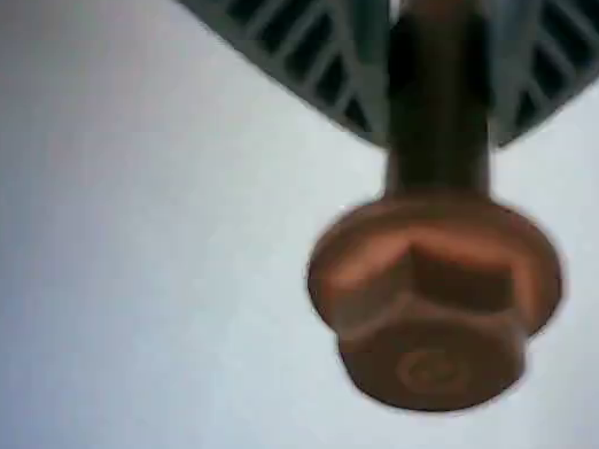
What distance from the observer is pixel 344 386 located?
0.762 feet

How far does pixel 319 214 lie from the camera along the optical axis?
0.202 metres

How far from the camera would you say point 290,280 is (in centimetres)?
21.3

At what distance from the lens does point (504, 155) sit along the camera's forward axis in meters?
0.193

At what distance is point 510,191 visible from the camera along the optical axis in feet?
0.651

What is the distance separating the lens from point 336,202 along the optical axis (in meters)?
0.200

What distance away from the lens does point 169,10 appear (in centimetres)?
17.4
